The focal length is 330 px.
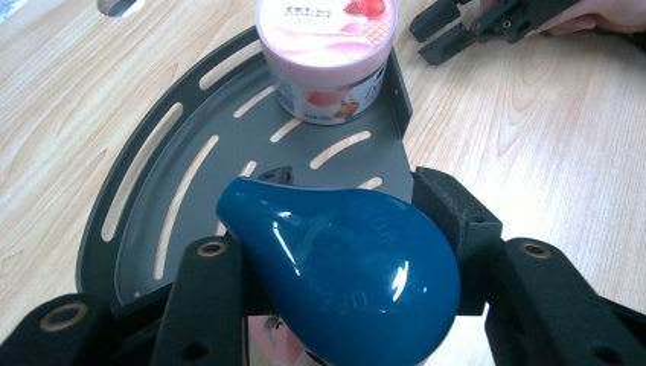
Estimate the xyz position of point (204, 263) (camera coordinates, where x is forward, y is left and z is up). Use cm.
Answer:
(6.9, 2.4, -1.7)

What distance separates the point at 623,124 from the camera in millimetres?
266

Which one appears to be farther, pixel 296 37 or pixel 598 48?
pixel 598 48

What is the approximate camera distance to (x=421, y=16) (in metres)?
0.281

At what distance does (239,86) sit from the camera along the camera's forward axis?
0.286 meters

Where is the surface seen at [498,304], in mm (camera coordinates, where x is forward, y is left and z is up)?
(73, -40, -27)

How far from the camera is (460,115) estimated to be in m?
0.271

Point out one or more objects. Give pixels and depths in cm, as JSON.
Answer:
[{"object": "pink strawberry ice-cream cup", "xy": [328, 52], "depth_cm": 21.0}, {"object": "dark grey slotted fan-shaped tray", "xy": [153, 199], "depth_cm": 25.1}]

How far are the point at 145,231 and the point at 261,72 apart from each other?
16.1cm

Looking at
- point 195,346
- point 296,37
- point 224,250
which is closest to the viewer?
point 195,346

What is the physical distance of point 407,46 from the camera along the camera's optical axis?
30.0cm

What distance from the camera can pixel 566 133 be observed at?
264mm

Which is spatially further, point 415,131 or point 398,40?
point 398,40

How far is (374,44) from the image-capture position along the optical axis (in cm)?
21.2

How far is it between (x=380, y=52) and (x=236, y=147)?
13.1cm

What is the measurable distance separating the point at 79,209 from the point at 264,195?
23.7cm

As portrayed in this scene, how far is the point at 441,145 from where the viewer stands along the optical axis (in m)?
0.261

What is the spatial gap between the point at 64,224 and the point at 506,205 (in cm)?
33.1
